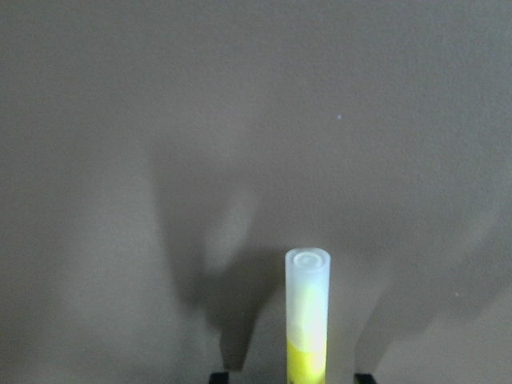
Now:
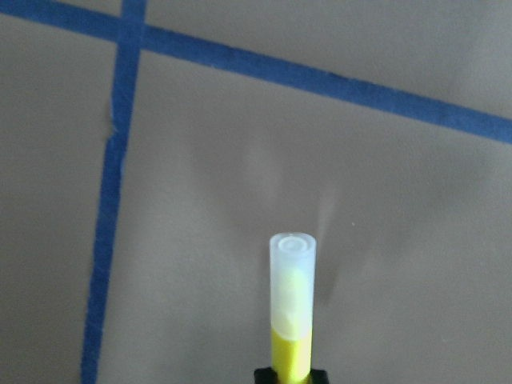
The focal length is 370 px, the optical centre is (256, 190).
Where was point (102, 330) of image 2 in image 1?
out of view
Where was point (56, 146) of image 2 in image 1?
out of view
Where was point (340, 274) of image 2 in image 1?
[300, 183]
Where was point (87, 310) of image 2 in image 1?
out of view
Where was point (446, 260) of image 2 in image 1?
[463, 166]
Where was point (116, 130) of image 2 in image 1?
out of view
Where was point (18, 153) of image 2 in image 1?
out of view
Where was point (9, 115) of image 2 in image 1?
out of view
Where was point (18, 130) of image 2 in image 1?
out of view
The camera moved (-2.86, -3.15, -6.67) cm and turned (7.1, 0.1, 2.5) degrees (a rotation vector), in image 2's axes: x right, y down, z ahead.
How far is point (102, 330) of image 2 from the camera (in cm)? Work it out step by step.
In image 1: out of view, so can't triangulate
Estimated depth ≈ 20.5 cm
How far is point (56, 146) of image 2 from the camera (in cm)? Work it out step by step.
In image 1: out of view, so can't triangulate
Estimated depth ≈ 17.8 cm
